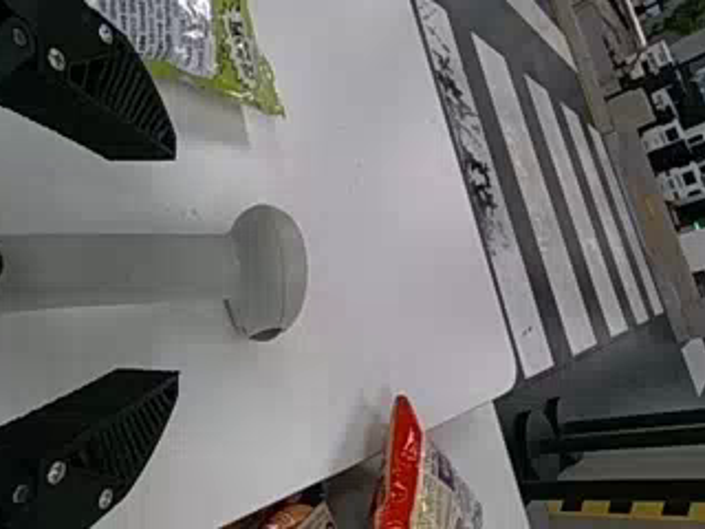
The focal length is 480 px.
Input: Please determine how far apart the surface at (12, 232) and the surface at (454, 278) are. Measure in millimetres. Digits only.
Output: 386
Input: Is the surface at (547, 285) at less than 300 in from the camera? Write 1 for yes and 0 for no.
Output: 1
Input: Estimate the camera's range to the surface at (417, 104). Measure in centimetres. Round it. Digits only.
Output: 55
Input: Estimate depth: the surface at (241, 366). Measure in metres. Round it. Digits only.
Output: 0.28
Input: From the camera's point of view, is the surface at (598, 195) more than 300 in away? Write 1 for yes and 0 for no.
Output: 0
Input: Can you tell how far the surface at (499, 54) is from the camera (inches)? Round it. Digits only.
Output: 143
